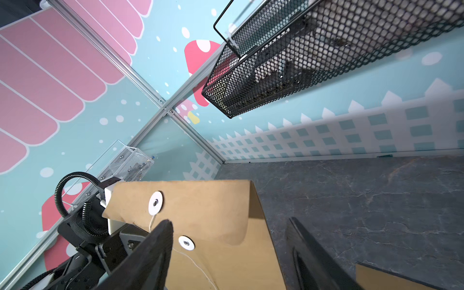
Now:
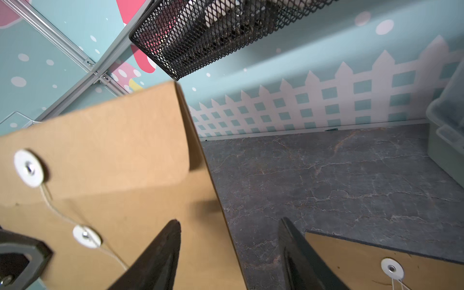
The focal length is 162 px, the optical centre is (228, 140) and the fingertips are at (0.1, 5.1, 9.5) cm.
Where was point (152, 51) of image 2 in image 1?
[215, 100]
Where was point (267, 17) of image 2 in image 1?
[303, 78]
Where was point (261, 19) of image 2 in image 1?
[298, 80]
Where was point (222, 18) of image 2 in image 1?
[268, 76]
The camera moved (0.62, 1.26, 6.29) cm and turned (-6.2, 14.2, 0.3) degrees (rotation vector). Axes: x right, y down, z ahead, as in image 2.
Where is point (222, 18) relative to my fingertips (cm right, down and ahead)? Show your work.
In image 1: (268, 76)
Lens distortion: small
Without the rotation = (268, 76) rotated by (6.2, -14.2, -0.3) degrees = (228, 57)
Parallax in y = 57 - 18 = 39 px
Pixels from centre = 57 - 140 = -83 px
Depth = (focal length * move down - pixels from centre * move ahead) / parallax = (162 * 1.26 - (-83) * 6.29) / 39 = (204.12 - (-522.07)) / 39 = 726.19 / 39 = 18.6 cm
Right of the camera: about -0.7 cm
Down from the camera: about -13.1 cm
From the fingertips = (right, down, depth) - fingertips = (-0.7, -13.1, 18.6) - (0.1, 5.1, 9.5) = (-0.8, -18.2, 9.1) cm
Between the fingers? no
